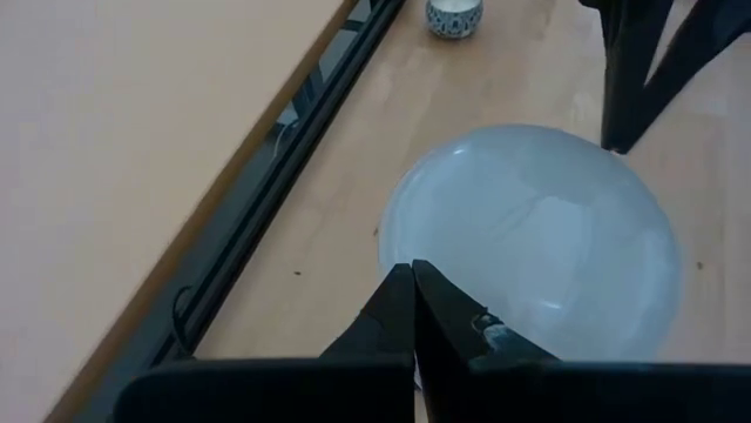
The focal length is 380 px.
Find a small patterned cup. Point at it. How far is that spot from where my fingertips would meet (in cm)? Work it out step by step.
Where the fingertips would meet: at (413, 280), depth ≈ 11.0 cm
Small patterned cup: at (453, 18), depth ≈ 40.7 cm
Forward = object depth − fingertip depth = 40.7 − 11.0 = 29.7 cm
Right of the fingertips ≈ 7.1 cm
Down from the fingertips ≈ -23.0 cm
Straight-line distance = √(forward² + right² + down²) = √(29.7² + 7.1² + (-23.0)²) = 38.2 cm
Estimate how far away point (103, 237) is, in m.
0.357
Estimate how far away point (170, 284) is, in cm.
32.6
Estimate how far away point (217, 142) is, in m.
0.396
